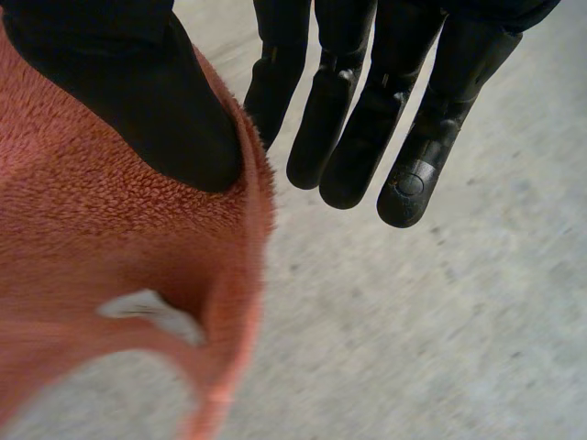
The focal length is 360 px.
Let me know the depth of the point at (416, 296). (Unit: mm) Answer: 598 millimeters.
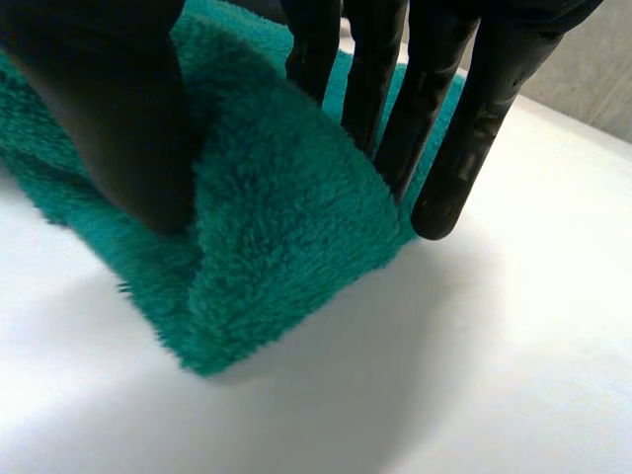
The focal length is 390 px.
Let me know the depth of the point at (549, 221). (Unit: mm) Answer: 224 millimeters.
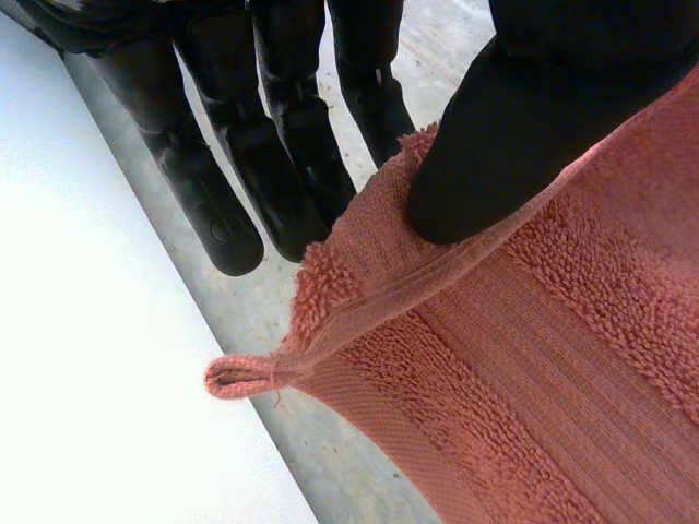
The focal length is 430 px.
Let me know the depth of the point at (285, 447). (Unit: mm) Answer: 615 millimeters.
